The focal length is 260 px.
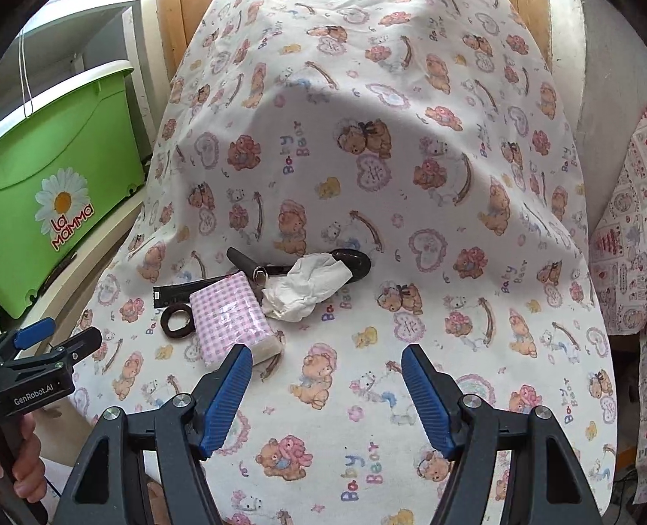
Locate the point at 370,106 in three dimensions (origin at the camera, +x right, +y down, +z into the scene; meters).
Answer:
(0.031, -0.106, 0.154)

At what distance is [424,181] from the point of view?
17.5 centimetres

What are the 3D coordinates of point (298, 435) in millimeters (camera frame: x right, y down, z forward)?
(-16, 106, 136)

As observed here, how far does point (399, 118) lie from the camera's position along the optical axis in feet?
0.504

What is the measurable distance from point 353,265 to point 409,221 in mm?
56

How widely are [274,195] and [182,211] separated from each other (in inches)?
4.22

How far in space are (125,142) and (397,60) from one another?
1.561ft

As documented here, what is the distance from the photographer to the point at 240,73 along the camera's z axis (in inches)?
7.79

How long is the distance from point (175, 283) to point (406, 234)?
225mm

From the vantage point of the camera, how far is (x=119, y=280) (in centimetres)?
22.8

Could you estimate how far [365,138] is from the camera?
168mm

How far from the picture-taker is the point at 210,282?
231mm

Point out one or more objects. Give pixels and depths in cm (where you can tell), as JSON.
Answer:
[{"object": "wooden panel", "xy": [169, 28]}, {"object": "bear-print cloth", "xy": [413, 229], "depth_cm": 19.5}, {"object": "brown hair tie", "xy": [177, 320]}, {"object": "black flat wrapper", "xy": [177, 292], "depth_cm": 22.7}, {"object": "patterned cloth", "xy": [636, 247]}, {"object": "crumpled white tissue", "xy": [304, 287], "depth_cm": 19.5}]

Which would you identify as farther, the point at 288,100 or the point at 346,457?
the point at 288,100

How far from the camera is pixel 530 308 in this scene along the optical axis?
7.17 inches

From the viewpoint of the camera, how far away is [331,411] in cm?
14.7

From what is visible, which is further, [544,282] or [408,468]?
[544,282]

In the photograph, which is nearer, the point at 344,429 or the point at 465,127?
the point at 344,429
